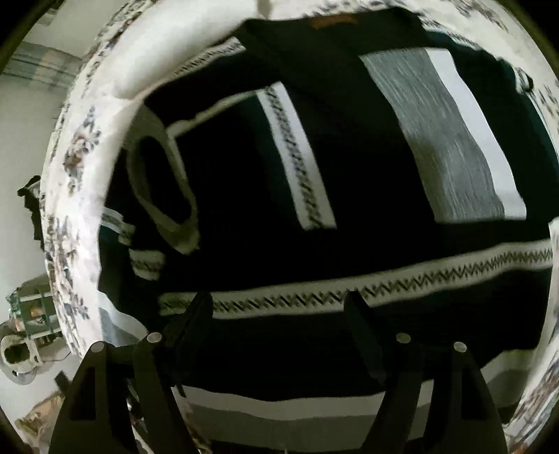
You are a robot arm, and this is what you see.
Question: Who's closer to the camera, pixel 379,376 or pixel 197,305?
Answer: pixel 379,376

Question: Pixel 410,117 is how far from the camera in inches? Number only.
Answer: 4.3

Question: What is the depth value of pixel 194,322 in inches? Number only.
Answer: 3.4

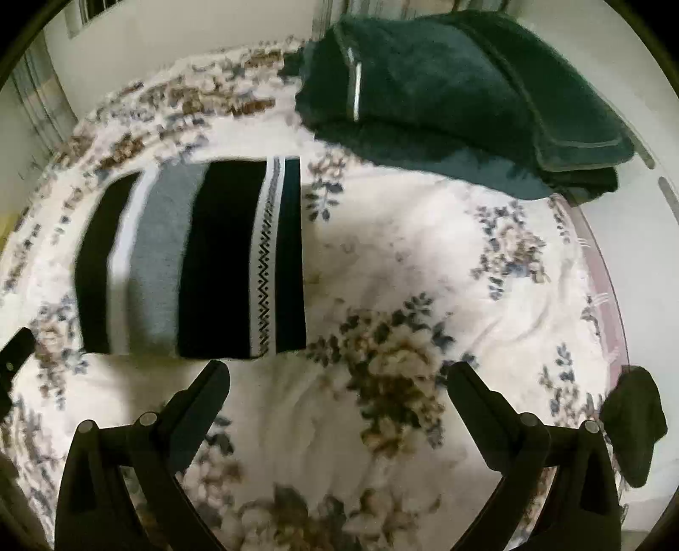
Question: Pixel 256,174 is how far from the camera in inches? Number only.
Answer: 9.7

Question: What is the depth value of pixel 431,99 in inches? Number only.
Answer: 11.1

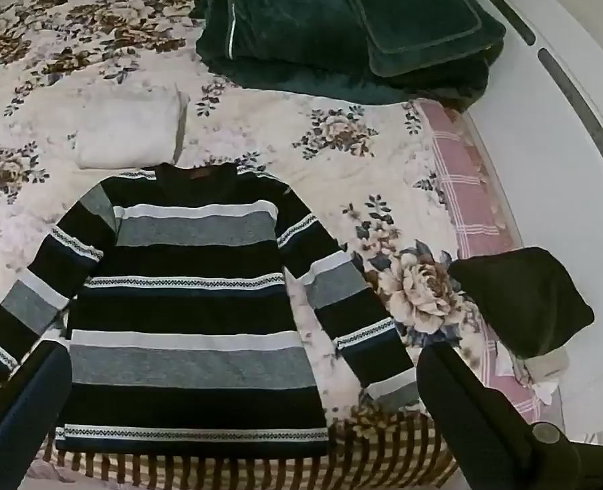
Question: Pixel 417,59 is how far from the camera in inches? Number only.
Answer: 37.5

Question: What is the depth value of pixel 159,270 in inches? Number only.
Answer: 28.4

